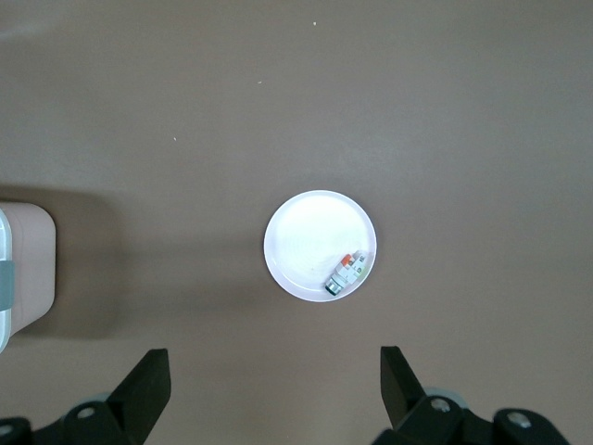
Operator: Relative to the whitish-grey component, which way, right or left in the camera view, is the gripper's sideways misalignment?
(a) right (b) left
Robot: (b) left
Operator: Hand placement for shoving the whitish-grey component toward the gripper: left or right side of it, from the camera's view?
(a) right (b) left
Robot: (a) right
